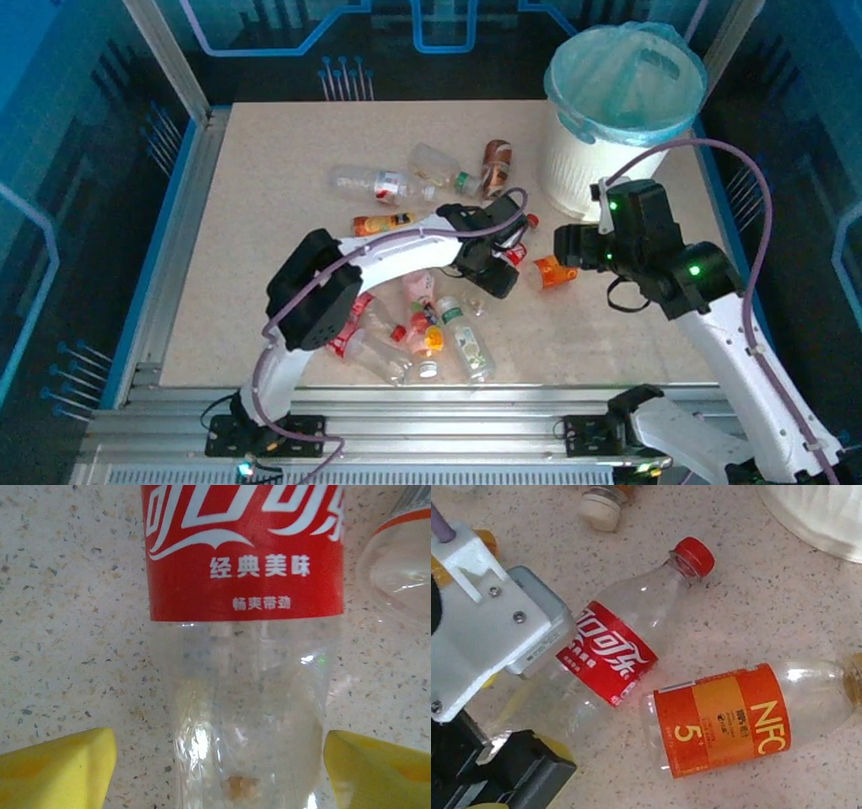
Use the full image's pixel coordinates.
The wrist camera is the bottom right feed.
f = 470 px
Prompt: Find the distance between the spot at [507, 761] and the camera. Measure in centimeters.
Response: 23.7cm.

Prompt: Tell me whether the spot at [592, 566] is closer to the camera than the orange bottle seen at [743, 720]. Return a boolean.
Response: False

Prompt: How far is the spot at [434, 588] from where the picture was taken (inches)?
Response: 6.6in.

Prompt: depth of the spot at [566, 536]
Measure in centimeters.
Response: 40.5cm.

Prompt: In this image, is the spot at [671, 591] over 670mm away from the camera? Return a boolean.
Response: False

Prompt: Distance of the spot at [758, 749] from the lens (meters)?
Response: 0.280m.

